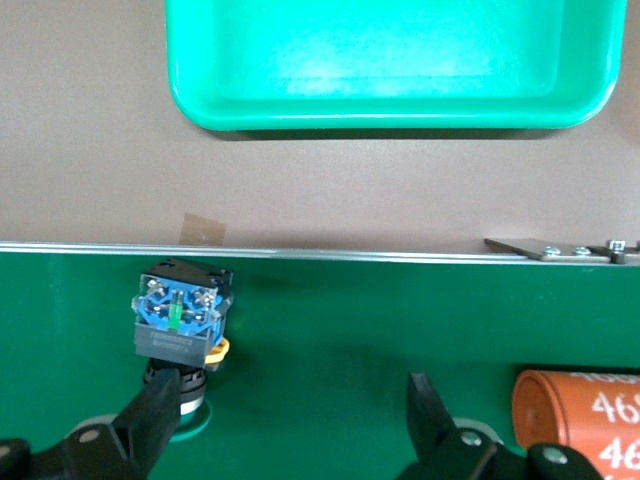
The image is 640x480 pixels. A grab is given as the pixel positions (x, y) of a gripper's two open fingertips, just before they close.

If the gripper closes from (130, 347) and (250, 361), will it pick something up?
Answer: Yes

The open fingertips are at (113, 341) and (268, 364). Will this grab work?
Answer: Yes

